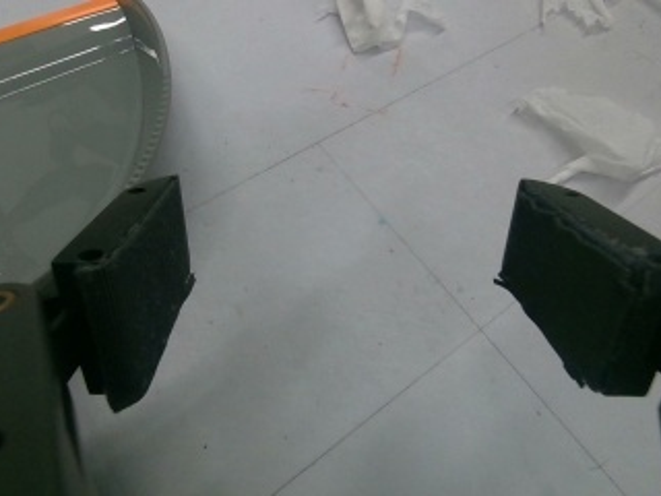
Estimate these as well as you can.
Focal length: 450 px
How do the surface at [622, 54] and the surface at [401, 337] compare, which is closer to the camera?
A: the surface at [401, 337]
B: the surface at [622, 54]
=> A
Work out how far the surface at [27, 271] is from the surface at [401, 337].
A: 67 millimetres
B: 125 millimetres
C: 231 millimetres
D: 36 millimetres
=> B
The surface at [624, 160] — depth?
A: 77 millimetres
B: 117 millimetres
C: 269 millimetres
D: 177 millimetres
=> D
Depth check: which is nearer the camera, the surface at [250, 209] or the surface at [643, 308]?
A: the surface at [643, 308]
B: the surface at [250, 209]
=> A
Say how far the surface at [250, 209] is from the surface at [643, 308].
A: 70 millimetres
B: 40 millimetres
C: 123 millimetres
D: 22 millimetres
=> C
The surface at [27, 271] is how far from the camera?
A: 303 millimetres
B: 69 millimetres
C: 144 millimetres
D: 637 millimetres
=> C
